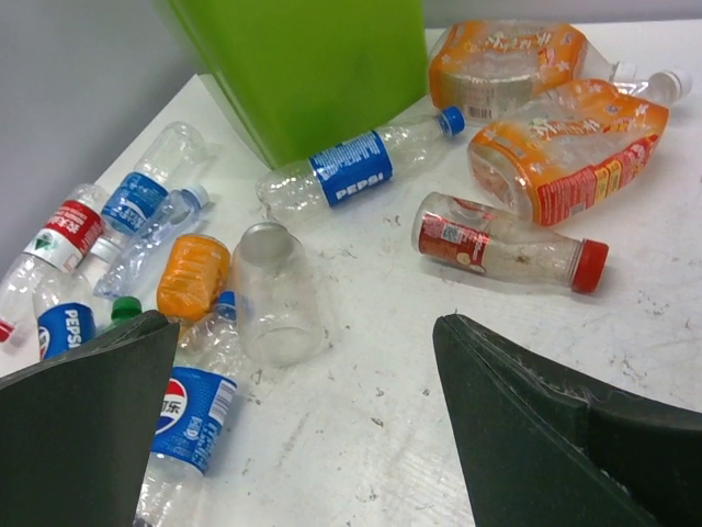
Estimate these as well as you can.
Input: From the wrist camera view, is the small orange bottle on the gripper's left side?
Output: Yep
Input: Question for the scene: gripper goes 0.1 m ahead in its facing direction — is the small orange bottle still beyond it?
Output: Yep
